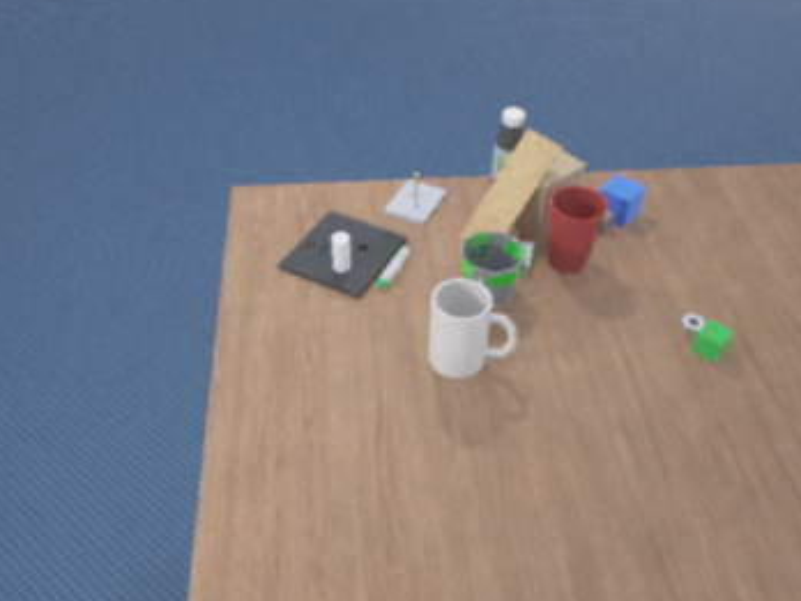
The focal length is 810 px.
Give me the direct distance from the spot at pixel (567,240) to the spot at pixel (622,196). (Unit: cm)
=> ~15.9 cm
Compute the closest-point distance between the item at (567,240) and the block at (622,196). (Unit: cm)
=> ~8.7 cm
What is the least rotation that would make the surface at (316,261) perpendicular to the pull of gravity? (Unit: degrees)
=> ~2°
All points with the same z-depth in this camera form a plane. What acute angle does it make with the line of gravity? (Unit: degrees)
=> ~44°
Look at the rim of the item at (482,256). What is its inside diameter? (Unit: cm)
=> ~8.0 cm
